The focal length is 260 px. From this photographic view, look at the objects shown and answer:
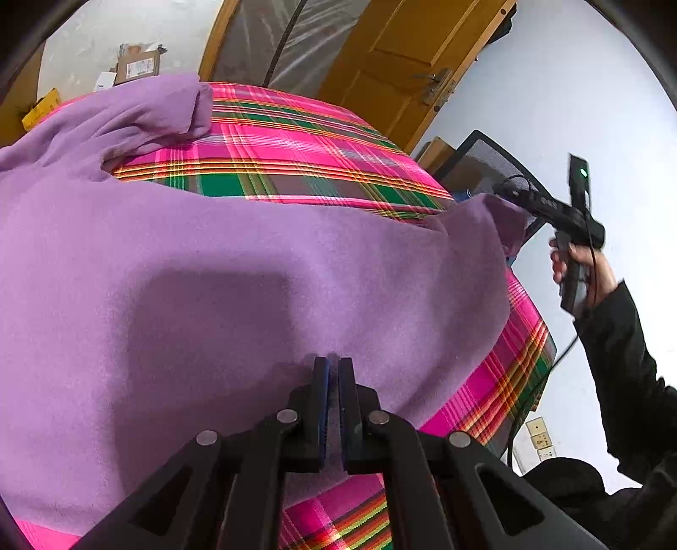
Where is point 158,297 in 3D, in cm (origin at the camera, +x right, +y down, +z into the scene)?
(-8.3, 0.0, 10.2)

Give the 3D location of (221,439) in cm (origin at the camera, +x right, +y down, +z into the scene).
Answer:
(-3.4, 4.3, 6.4)

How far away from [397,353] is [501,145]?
3.619 feet

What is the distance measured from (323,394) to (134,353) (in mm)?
85

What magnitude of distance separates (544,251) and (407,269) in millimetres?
933

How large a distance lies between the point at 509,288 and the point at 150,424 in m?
0.399

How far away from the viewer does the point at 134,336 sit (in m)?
0.090

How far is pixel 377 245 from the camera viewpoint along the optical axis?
0.611ft

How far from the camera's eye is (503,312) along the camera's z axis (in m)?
0.194

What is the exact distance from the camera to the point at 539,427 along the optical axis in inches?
30.94

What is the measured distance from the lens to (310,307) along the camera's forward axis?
0.138m

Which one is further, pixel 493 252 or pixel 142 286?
pixel 493 252

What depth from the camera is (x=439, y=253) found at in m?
0.213

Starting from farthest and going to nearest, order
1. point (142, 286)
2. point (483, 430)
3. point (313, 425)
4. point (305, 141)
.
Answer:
point (305, 141), point (483, 430), point (142, 286), point (313, 425)

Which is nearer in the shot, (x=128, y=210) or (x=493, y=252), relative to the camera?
(x=128, y=210)

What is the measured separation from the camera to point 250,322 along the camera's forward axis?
119 millimetres

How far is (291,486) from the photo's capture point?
3.47 inches

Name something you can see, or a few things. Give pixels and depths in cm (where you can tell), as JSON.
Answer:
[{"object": "plaid-covered table", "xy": [295, 152], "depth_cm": 26.9}, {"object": "wooden door", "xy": [405, 63]}, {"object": "purple garment", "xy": [190, 275], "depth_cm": 11.3}]
